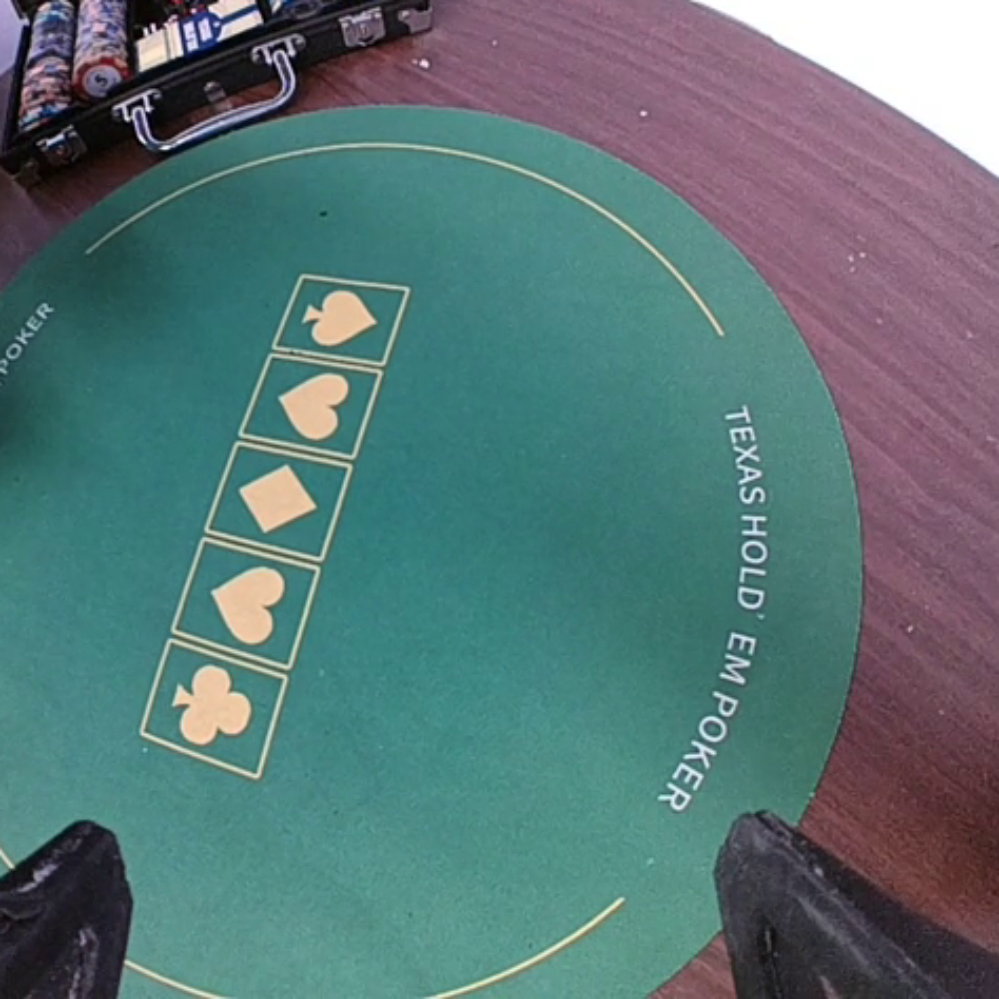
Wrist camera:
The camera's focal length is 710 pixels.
Question: I need to center on the case near (315,30). Shift left or right? Answer in JSON.
Answer: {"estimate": "left"}

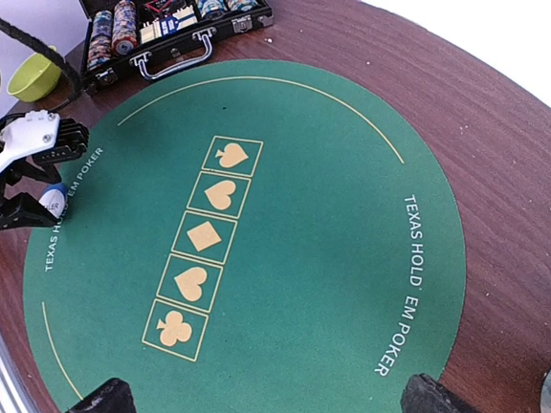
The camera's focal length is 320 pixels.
Question: I need to center on the case near (207,32). Shift left or right? Answer in JSON.
Answer: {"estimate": "left"}

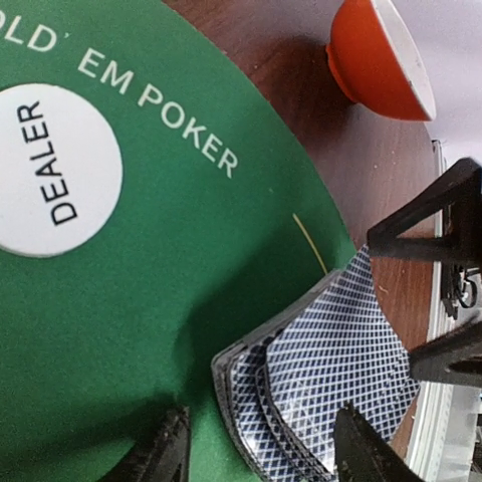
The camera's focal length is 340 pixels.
Question: I need to center on the bowl near (377,67). Shift left or right? Answer in JSON.
Answer: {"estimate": "right"}

